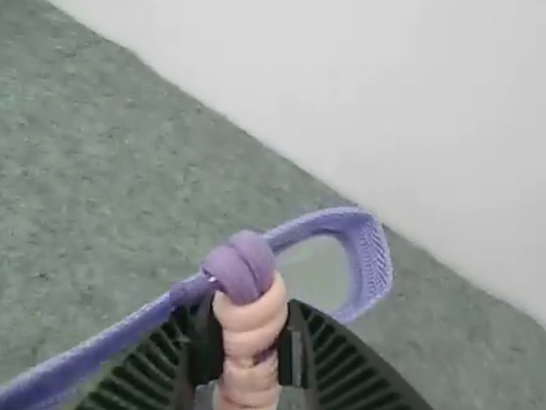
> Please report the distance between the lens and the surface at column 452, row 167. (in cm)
approx. 43.9 cm
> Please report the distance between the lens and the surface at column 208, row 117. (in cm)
approx. 50.2 cm
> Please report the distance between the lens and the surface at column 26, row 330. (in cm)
approx. 32.9 cm
